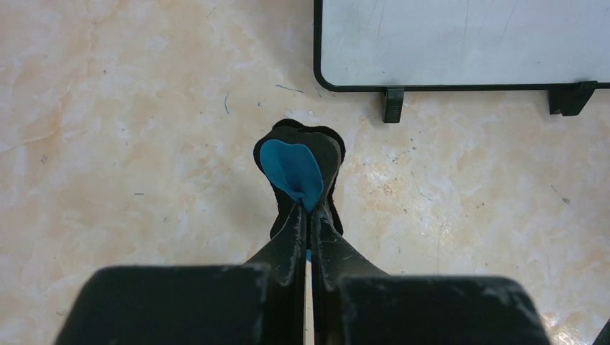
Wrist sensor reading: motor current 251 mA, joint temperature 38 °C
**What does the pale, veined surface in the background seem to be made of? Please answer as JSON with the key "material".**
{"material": "marble or marble-look tile"}

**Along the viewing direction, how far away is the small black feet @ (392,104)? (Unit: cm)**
24.3 centimetres from the camera.

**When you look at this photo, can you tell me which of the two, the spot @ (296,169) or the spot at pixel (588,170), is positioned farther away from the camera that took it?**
My answer is the spot at pixel (588,170).

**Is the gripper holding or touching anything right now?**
Its tips appear to be holding or touching a blue and black object.

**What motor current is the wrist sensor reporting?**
251 mA

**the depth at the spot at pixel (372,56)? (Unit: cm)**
Roughly 23.0 centimetres.

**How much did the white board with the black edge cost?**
I can't tell the board's price from a photo.

